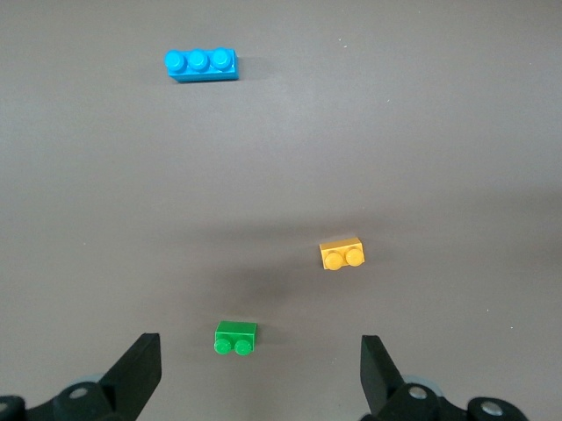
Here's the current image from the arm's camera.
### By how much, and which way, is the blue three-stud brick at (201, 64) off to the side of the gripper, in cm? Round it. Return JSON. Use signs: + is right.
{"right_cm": -10}

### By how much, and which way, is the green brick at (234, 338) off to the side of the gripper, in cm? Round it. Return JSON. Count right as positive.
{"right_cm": -7}

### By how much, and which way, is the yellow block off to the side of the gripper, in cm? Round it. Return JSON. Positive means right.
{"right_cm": 10}

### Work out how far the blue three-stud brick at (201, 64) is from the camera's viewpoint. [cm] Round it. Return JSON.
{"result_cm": 46}

